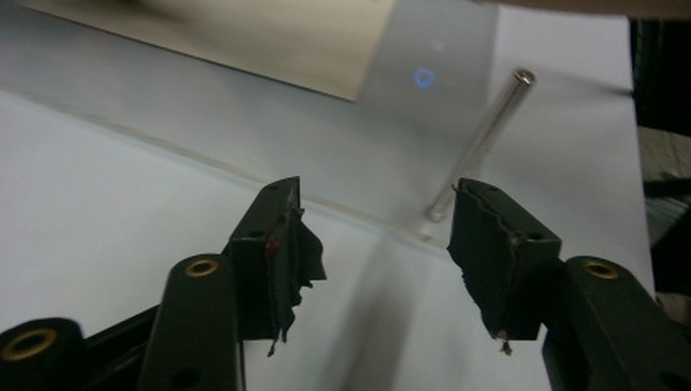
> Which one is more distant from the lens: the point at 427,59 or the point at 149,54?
point at 427,59
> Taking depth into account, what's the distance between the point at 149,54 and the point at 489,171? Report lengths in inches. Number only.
8.3
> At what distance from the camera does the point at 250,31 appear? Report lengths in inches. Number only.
9.5
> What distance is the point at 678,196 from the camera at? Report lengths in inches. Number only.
44.2
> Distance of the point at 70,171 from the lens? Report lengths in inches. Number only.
6.1
